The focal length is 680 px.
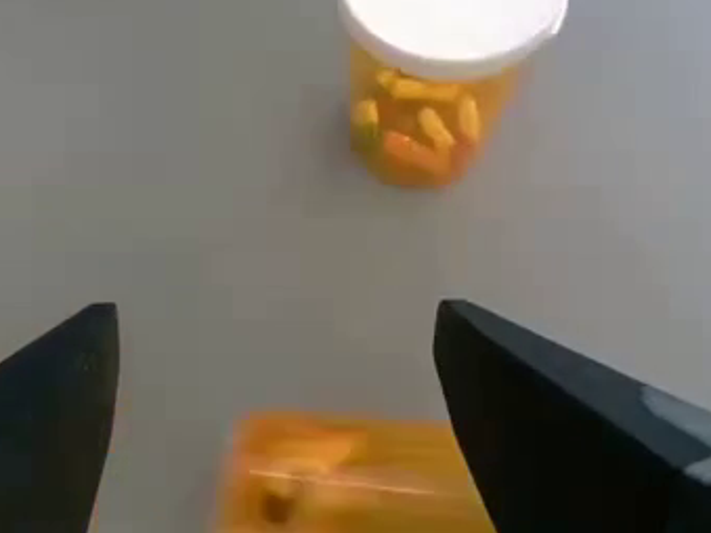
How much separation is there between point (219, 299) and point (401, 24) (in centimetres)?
8.6

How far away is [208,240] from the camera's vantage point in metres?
0.183

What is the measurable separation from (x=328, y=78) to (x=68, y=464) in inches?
5.82

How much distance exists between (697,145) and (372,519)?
13.0cm

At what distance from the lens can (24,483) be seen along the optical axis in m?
0.065

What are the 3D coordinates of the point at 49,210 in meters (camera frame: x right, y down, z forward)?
(-0.088, -0.016, 0.185)

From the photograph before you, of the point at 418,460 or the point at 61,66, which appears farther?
the point at 61,66

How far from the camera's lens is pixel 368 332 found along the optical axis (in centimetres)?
17.7

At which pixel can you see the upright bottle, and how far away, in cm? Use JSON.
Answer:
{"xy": [447, 17], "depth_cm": 13.0}

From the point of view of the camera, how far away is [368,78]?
16.0 cm

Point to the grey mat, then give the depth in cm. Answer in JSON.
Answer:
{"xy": [191, 204], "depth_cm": 18.6}

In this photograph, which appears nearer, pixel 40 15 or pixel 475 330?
pixel 475 330

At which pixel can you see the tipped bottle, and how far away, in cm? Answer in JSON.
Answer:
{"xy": [349, 510], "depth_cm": 14.2}

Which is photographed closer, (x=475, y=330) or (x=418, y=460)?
(x=475, y=330)

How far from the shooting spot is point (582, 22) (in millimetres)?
208

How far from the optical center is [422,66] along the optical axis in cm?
12.9

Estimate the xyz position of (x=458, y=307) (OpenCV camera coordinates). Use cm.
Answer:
(1.5, 0.6, 10.7)

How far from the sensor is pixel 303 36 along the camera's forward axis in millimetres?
205

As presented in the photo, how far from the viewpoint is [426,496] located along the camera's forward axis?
14.3cm
